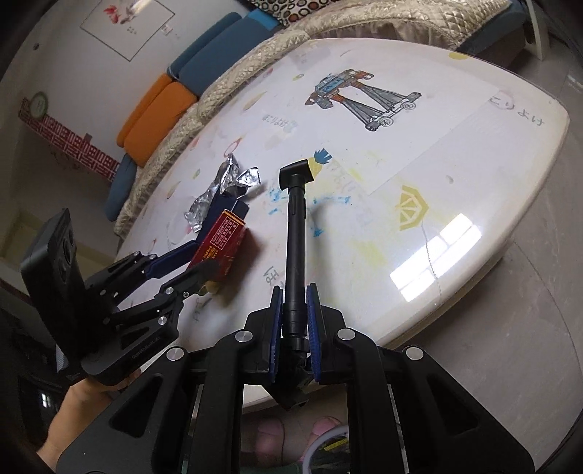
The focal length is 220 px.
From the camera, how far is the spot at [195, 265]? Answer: The depth is 6.7 in.
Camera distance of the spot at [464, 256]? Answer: It's roughly 4.4 in from the lens.
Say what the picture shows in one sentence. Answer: The picture shows a black gripper with a black rod between its fingers at a white table covered in drawings, with a wrapper and a small package nearby.
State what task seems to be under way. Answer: A black gripper seems to be picking up or placing a black rod-like object at a white table.
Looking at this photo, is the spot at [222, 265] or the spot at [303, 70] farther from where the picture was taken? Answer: The spot at [303, 70] lies farther out.
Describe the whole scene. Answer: A black gripper holds a long black rod over a white table marked with colorful drawings, including a robot-like figure. A crumpled silvery wrapper and a small red and dark package lie on the table, and a hand is visible at the lower left. Behind the table is a seat with a patterned cover and blue and orange cushions.
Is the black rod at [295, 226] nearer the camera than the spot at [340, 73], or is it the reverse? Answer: Going with the black rod at [295, 226].
